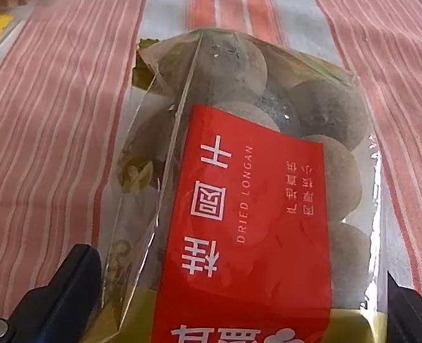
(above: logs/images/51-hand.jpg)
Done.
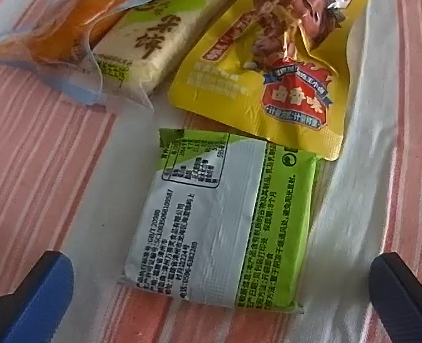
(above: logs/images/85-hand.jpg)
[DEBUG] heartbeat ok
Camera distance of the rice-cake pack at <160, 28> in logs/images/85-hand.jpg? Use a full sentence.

The depth of the rice-cake pack at <160, 28> in logs/images/85-hand.jpg is 14 cm.

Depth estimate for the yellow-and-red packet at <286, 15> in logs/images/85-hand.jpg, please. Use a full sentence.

The range from the camera to the yellow-and-red packet at <286, 15> in logs/images/85-hand.jpg is 13 cm.

